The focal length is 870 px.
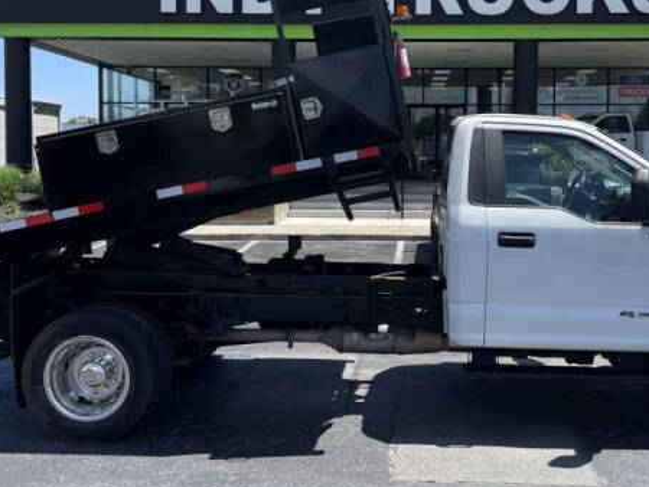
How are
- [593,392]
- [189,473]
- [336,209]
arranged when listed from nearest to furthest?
[189,473] < [593,392] < [336,209]

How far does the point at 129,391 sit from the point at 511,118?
2.89 metres

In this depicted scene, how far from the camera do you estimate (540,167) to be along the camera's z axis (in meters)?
5.28

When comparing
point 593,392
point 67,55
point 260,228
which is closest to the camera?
point 593,392

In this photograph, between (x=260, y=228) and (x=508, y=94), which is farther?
(x=508, y=94)

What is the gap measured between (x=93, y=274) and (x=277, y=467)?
1819 millimetres

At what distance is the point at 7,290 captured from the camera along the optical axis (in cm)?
602

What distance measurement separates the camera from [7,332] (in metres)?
6.11

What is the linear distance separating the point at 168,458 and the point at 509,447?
2051 millimetres

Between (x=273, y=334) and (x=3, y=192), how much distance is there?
1548 centimetres

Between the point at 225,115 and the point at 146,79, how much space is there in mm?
26151

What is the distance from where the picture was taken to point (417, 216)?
18895 mm

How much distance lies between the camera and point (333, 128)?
5248 mm

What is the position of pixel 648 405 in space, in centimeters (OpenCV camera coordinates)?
(231, 116, 612)

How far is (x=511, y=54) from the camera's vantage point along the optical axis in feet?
80.0

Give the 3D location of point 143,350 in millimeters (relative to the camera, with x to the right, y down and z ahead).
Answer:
(-1093, 648, 5421)

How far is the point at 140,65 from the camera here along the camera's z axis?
1161 inches

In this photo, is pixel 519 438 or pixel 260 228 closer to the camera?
pixel 519 438

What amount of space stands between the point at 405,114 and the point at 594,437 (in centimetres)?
237

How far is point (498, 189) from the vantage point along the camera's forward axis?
17.1ft

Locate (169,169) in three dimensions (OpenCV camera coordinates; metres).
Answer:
(-0.94, -0.45, 5.36)

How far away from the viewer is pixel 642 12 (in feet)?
64.9

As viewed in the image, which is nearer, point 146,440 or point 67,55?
point 146,440
